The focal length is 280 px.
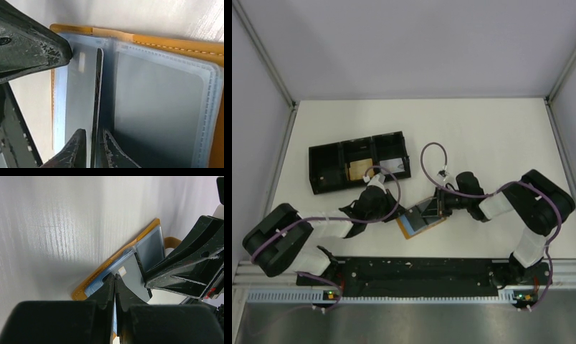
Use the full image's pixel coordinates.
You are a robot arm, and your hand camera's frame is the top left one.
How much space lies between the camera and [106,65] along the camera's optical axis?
143 millimetres

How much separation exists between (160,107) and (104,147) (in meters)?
0.03

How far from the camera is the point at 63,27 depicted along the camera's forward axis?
0.644 ft

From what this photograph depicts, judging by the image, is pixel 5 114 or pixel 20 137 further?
pixel 5 114

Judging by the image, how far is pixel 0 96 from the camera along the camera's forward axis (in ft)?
1.23

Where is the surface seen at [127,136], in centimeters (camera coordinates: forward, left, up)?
(13.4, -0.7, -2.6)

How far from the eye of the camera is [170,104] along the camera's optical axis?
109 mm

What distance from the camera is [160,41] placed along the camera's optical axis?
11.6cm

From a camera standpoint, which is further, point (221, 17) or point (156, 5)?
point (156, 5)

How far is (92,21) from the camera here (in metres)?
0.17

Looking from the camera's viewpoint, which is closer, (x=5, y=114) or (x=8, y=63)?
(x=8, y=63)

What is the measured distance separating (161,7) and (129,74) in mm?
32

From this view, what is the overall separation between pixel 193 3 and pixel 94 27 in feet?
0.23

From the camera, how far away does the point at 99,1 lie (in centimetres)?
15.7

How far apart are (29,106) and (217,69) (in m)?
0.24

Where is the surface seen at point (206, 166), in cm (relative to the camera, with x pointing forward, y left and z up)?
(9.7, -3.3, -2.9)

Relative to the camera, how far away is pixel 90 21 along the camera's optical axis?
167mm
